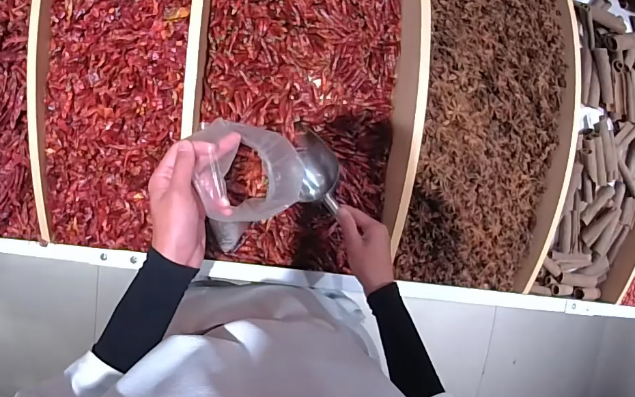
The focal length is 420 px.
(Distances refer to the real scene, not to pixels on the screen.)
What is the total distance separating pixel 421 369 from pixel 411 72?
40.7 cm

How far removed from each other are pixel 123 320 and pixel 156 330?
3.5 cm

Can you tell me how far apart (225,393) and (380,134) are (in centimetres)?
49.6

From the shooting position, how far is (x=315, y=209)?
2.146 feet

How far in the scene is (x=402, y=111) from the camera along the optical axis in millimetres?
635

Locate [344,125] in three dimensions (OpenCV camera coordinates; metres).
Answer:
(0.046, -0.118, 0.681)

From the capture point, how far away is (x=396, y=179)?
65.1cm

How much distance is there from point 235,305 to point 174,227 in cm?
22.1

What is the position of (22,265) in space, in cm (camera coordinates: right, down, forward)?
(-114.2, 23.9, 133.7)

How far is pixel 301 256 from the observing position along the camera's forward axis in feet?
2.19

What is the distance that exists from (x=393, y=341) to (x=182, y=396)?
28.9 centimetres

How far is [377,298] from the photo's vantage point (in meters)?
0.52

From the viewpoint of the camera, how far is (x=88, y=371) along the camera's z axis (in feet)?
1.16

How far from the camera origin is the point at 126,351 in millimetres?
360

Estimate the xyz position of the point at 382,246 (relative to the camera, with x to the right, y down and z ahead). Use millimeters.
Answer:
(86, 60, 545)

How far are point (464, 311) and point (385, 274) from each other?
50.85 inches

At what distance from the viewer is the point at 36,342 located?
1.32m

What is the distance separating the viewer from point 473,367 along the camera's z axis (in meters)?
1.67
